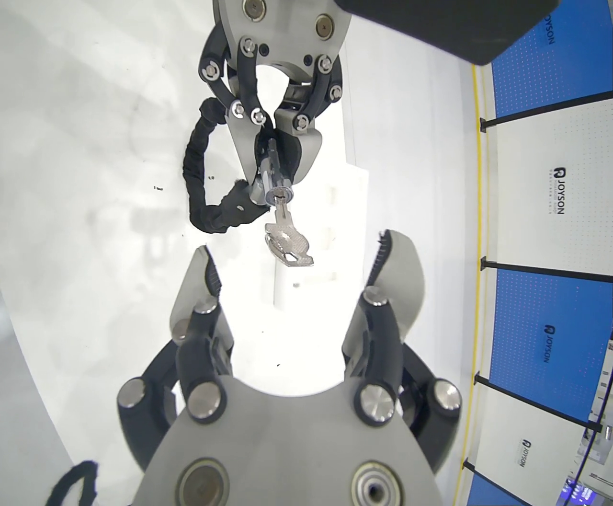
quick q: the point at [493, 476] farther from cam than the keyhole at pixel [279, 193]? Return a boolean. True
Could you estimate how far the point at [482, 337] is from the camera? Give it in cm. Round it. ~263 centimetres
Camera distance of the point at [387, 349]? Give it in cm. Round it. ~7 centimetres
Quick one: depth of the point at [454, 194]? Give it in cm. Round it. ~199 centimetres
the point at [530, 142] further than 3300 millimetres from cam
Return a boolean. False
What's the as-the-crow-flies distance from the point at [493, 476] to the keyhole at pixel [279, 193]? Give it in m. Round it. ~4.73 metres
